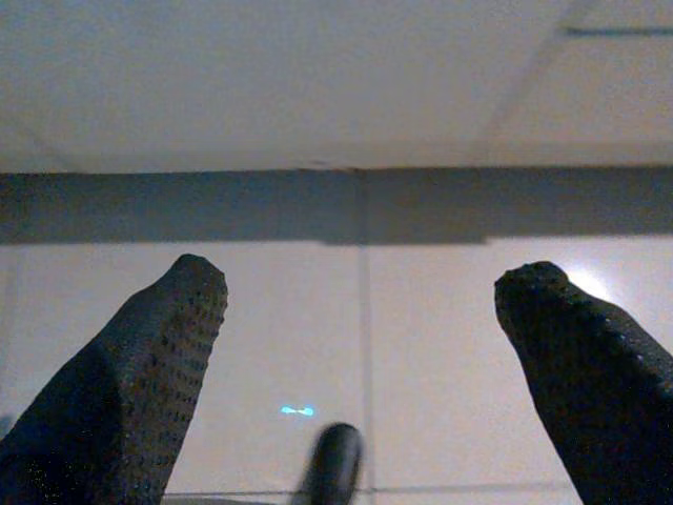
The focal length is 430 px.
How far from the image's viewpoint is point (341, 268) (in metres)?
0.689

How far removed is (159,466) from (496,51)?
44.9 cm

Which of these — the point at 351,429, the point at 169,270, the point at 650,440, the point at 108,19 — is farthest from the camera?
the point at 351,429

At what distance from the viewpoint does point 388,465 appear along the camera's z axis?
60.5 cm

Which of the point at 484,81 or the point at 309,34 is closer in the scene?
the point at 309,34

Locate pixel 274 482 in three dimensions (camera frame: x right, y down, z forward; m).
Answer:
(-0.087, 0.340, 0.601)

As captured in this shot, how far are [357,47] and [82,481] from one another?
16.27 inches

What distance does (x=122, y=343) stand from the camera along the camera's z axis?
0.210 ft

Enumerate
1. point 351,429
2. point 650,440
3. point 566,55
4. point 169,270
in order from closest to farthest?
point 650,440 → point 169,270 → point 566,55 → point 351,429

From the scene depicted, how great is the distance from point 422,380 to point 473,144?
358mm

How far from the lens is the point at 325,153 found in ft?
2.032

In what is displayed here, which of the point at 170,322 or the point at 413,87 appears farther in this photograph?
the point at 413,87

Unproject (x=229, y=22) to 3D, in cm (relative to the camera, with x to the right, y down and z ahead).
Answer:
(-9.2, -19.3, 36.8)

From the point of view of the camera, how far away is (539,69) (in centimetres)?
44.1

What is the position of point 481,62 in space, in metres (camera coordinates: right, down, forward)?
(0.147, -0.184, 0.426)

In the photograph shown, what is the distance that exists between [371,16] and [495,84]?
0.177 metres

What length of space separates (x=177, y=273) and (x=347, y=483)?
587 mm

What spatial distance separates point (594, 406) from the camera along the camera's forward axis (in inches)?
2.71

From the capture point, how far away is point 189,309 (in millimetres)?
78

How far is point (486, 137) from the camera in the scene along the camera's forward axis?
0.588 meters

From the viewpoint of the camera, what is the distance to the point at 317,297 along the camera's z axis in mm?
675

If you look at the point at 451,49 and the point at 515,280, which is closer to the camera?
the point at 515,280

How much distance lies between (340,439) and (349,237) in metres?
0.307
